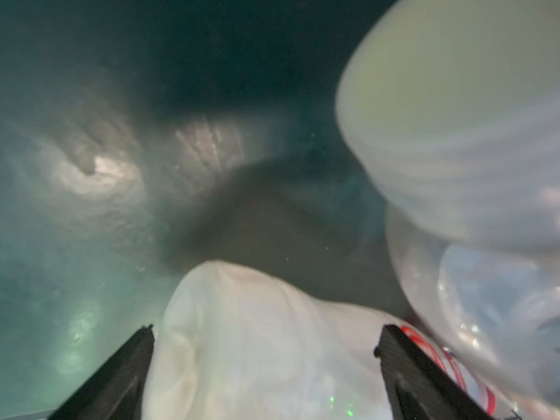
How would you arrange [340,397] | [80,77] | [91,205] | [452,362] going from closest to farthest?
[80,77], [91,205], [340,397], [452,362]

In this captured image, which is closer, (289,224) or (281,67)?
(281,67)

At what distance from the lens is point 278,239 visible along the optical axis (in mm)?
100

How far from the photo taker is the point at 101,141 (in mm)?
62

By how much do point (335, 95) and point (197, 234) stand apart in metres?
0.060

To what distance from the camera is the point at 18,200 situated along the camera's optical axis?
70 mm

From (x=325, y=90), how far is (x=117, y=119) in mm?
50

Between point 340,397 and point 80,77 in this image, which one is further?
point 340,397

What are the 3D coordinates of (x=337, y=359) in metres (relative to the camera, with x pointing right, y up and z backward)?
(0.021, -0.051, -0.105)

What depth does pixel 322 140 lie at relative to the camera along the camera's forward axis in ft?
0.241

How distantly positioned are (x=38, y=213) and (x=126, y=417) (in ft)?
0.205

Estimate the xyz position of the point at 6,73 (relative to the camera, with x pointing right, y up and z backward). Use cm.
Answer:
(-5.6, 2.6, -4.9)

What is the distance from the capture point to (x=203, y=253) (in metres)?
0.099

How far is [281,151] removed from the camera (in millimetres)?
73

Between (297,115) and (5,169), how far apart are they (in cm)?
7.6

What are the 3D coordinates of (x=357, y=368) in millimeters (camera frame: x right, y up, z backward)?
(28, -55, -107)

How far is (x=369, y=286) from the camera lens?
13.6cm

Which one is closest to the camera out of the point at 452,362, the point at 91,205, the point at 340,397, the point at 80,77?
the point at 80,77

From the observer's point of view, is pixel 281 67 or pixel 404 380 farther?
pixel 404 380

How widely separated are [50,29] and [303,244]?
90mm

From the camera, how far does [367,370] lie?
108mm

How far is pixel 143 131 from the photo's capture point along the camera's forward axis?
6.3cm

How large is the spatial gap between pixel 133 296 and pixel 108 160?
6.7 centimetres
